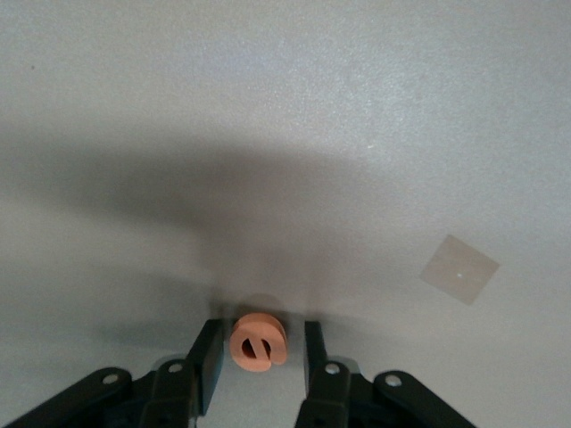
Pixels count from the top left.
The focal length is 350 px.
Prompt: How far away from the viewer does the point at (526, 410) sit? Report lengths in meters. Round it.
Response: 0.17 m

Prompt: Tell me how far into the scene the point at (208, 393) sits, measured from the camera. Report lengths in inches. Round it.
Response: 5 in

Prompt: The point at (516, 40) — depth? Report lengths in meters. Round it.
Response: 0.14 m

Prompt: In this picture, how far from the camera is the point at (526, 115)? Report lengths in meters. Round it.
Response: 0.14 m

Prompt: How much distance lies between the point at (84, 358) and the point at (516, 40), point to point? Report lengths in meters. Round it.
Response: 0.23 m

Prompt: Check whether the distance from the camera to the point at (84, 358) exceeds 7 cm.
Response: yes

